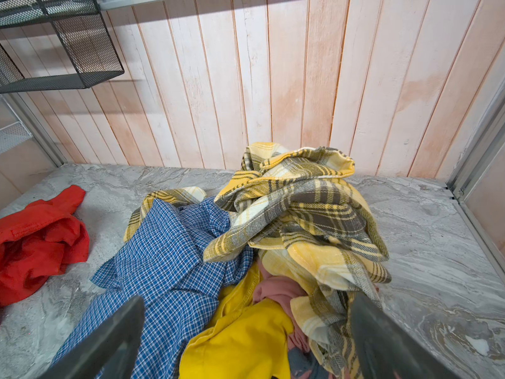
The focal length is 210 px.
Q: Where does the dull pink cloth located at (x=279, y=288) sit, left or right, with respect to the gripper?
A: right
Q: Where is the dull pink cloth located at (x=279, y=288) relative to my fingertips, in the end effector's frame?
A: 38 mm right / 120 mm down / 104 mm forward
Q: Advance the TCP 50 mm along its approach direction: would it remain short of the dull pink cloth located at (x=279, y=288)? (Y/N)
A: Y
